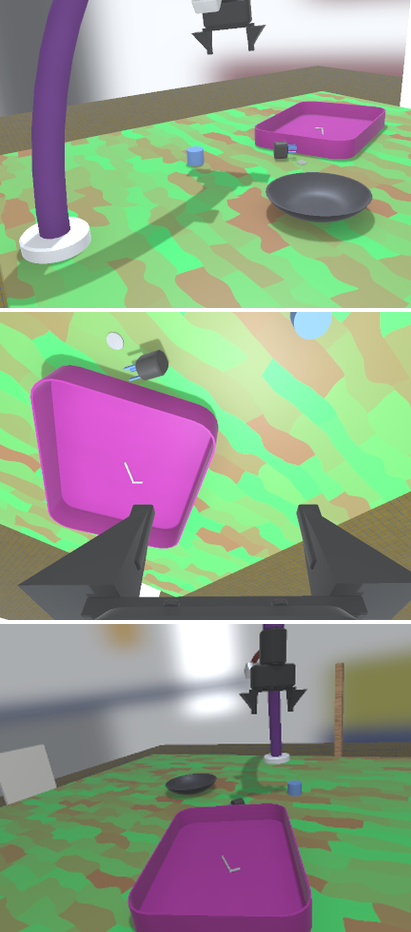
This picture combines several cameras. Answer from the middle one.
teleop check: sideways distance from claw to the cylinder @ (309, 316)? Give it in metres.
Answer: 0.076 m right
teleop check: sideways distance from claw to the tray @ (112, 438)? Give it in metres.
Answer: 0.161 m left
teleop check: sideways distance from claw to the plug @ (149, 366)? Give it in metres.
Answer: 0.079 m left
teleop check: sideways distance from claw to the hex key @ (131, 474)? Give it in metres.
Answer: 0.150 m left
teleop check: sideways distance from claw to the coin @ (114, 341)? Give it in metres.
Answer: 0.121 m left
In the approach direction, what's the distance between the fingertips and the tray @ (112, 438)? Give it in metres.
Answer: 0.214 m
